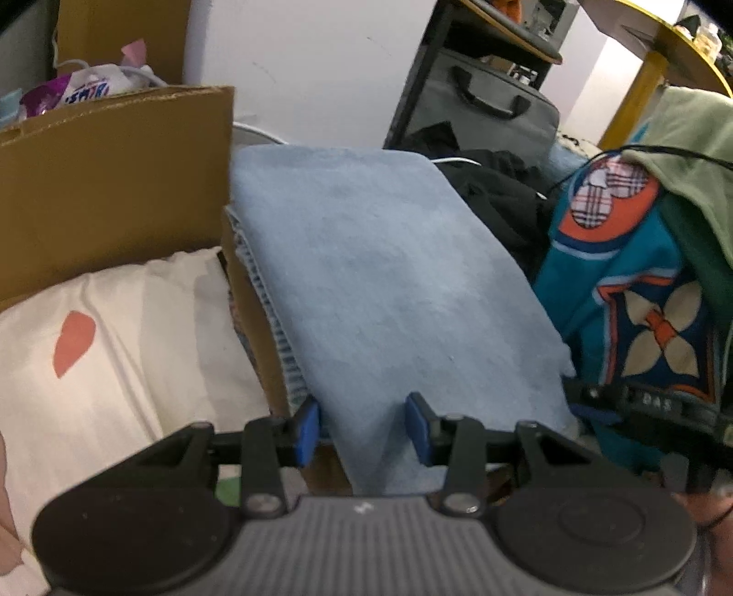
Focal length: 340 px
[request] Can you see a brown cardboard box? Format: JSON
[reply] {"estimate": true}
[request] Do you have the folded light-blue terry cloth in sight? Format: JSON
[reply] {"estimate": true}
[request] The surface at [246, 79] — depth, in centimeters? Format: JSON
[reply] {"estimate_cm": 23.8}
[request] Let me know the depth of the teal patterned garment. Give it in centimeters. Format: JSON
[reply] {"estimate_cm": 23.8}
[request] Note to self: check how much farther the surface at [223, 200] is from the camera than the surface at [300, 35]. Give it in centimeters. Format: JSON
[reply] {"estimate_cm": 9.1}
